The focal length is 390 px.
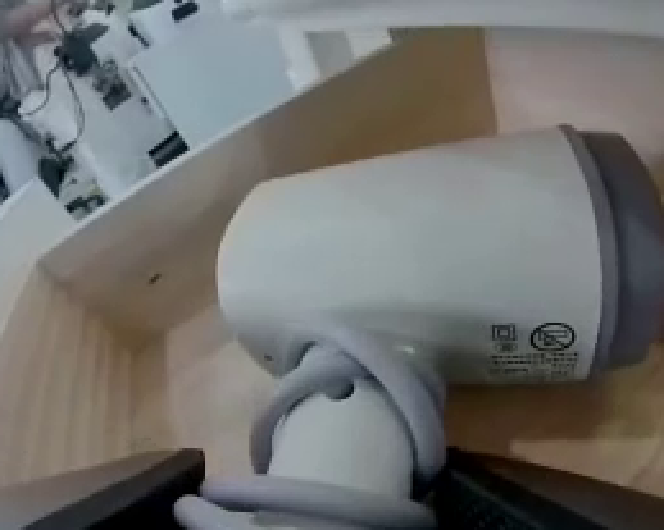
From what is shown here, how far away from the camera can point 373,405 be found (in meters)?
0.08

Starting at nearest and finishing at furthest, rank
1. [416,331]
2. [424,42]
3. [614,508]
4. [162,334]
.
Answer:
[614,508] → [416,331] → [424,42] → [162,334]

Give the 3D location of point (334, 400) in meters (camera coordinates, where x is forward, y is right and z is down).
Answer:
(0.088, 0.001, 0.032)

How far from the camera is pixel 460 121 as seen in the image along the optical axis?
0.643 feet

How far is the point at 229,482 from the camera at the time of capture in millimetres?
70

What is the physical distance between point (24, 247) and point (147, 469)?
158 millimetres

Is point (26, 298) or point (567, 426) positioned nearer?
point (567, 426)

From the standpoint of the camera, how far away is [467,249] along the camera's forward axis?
0.08m

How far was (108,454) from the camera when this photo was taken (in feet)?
0.47

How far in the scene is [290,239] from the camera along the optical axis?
0.328ft

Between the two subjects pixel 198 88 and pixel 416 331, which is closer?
pixel 416 331

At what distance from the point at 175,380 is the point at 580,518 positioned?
0.17 meters

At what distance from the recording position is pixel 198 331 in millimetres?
196

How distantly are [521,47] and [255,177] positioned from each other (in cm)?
14.3

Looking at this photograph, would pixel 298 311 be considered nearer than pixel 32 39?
Yes

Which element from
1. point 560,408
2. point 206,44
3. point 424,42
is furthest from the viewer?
point 206,44

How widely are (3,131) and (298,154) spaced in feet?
5.05

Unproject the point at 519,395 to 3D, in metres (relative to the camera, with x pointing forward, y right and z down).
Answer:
(0.120, 0.063, 0.044)

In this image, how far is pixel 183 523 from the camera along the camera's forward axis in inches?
2.57

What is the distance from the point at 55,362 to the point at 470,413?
16.6 centimetres

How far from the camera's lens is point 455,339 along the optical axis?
0.09 metres

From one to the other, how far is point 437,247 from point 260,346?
0.05 metres

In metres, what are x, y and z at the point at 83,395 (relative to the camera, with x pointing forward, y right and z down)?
(0.149, -0.110, 0.058)
